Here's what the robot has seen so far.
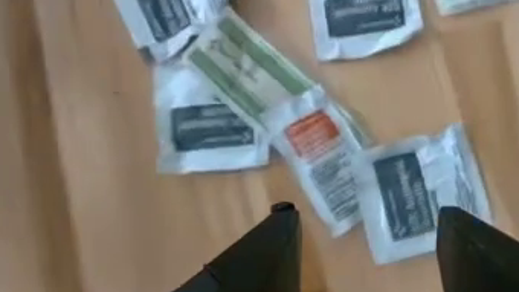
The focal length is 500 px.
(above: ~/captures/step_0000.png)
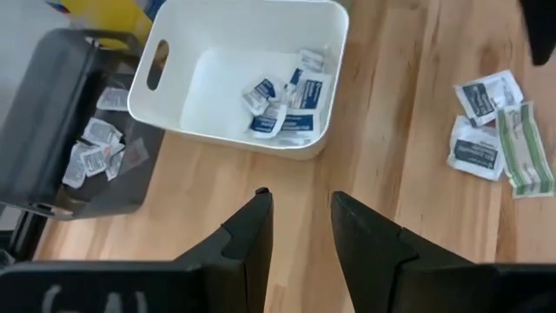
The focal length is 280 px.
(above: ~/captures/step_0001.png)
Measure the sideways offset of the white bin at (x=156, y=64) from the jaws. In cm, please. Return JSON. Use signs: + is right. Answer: {"right_cm": -14.1}
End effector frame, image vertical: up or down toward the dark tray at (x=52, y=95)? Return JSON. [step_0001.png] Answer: {"answer": "up"}
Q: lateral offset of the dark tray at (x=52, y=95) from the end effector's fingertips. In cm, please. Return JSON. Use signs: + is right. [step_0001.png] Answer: {"right_cm": -28.4}
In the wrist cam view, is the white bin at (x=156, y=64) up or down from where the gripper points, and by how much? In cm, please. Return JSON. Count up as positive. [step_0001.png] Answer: {"up_cm": 4.8}
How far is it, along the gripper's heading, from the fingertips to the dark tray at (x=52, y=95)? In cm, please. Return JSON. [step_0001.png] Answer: {"answer_cm": 24.2}
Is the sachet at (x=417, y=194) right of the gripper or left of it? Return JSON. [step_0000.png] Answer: {"answer": "right"}
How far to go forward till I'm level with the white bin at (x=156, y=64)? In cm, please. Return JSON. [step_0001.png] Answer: {"answer_cm": 21.5}
